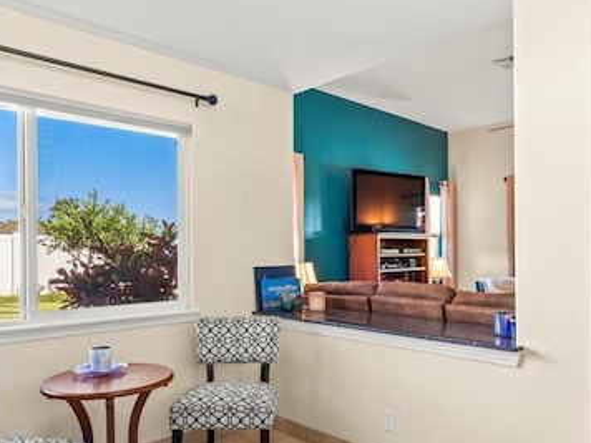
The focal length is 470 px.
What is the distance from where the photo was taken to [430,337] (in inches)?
94.5

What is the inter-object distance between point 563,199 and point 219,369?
250cm

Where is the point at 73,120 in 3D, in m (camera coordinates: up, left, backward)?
(0.60, 1.32, -3.00)

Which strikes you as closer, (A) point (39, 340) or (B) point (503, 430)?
(B) point (503, 430)

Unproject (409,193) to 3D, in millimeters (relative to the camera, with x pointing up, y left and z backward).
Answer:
(347, -1455, -5889)

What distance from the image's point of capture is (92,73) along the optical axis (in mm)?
2932

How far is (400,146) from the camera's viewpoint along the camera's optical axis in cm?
627

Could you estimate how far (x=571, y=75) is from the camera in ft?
6.47

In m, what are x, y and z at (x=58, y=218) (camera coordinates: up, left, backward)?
(0.01, 1.39, -2.91)

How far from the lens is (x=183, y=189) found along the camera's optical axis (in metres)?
3.32

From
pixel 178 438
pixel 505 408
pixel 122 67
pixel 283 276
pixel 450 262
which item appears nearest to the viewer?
pixel 505 408

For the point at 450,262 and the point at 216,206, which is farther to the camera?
the point at 450,262

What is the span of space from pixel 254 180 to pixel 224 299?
3.04 ft

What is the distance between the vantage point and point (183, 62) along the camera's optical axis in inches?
131

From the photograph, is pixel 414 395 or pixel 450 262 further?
pixel 450 262

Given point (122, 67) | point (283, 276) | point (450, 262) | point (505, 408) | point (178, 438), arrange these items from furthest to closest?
point (450, 262)
point (283, 276)
point (122, 67)
point (178, 438)
point (505, 408)

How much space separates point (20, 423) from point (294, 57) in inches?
107

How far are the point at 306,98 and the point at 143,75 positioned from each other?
2.28 meters

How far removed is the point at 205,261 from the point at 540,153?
87.5 inches

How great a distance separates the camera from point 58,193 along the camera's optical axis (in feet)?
9.59

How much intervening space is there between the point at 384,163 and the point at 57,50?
4.04m

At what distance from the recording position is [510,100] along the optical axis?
5232 millimetres

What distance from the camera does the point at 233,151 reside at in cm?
353
